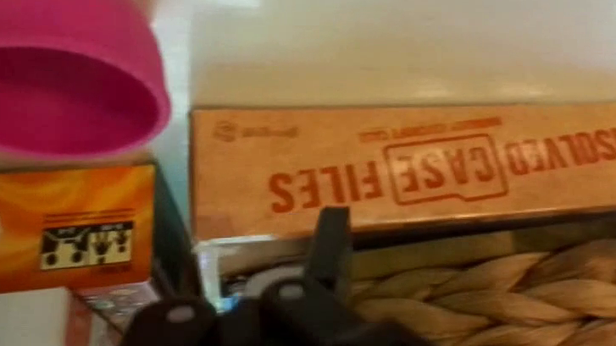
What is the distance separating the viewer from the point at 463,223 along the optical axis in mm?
240

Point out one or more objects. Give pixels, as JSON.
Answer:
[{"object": "pink bowl", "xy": [40, 60]}]

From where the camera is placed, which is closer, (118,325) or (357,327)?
(357,327)

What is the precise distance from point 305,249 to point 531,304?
90mm

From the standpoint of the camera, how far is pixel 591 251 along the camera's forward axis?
0.225 m

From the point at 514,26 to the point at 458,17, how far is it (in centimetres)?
2.4

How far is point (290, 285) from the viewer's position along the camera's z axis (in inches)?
4.69

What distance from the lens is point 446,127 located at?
0.839 feet

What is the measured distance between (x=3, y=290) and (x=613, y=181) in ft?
0.810

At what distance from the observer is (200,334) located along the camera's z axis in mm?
107

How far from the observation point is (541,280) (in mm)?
224

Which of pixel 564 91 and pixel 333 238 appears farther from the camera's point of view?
pixel 564 91

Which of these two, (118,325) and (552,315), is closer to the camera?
(552,315)

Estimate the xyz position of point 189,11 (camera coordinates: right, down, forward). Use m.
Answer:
(-0.036, -0.050, 0.199)

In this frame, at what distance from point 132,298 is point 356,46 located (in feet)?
0.458

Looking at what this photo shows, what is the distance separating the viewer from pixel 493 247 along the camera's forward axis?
22.8 cm

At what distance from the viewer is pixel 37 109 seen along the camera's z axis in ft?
0.664

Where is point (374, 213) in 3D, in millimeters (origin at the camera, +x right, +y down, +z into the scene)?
(26, 16, 237)
